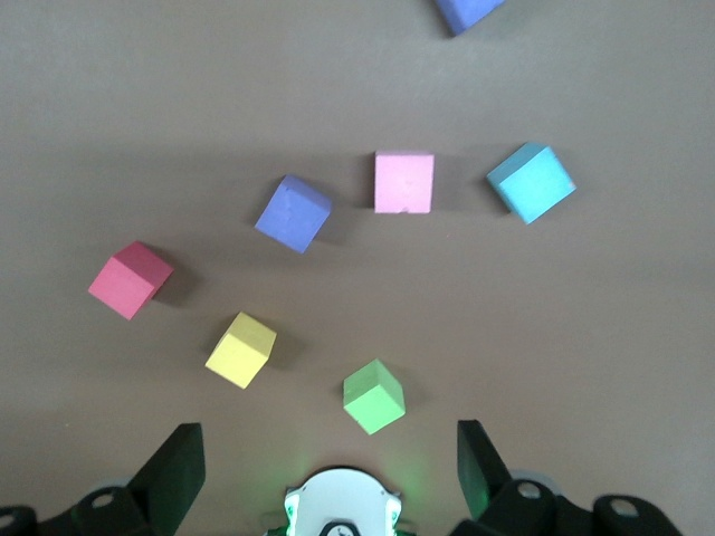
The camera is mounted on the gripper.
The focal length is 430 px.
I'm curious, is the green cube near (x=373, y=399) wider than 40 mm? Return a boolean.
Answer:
true
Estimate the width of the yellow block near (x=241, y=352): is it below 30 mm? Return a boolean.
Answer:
false
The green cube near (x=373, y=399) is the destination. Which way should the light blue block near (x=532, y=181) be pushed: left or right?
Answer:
left
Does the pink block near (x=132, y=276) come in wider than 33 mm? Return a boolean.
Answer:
true
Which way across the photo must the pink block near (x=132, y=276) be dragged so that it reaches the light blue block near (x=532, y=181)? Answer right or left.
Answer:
right
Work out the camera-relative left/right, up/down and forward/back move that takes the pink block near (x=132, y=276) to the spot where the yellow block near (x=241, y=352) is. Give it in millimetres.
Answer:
117 to the right, then 95 down, then 38 forward
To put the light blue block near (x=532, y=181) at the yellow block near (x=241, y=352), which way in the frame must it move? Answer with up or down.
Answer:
down
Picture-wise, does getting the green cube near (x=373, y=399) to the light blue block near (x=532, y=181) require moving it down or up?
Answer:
up
